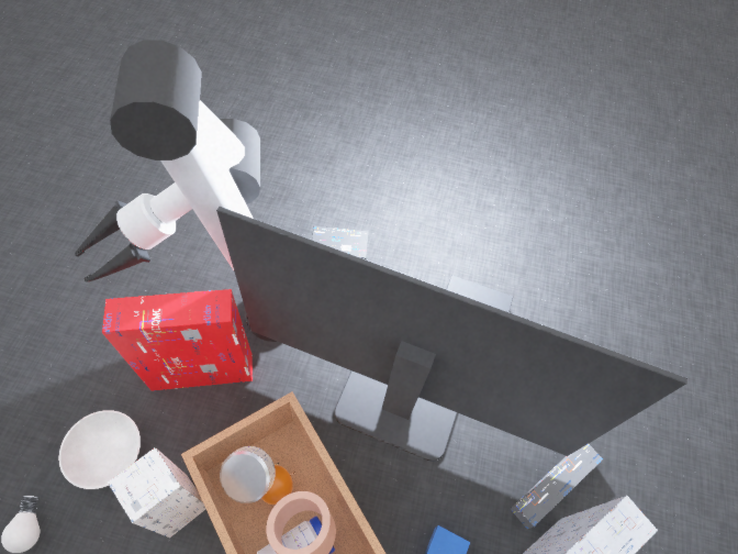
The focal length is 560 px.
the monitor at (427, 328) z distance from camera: 0.777 m
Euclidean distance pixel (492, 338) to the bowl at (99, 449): 0.734 m
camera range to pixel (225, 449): 0.953 m
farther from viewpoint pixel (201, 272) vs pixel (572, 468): Pixel (201, 272)
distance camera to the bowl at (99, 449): 0.999 m
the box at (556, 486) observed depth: 0.980 m
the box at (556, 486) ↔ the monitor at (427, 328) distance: 0.437 m
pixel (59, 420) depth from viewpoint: 1.024 m
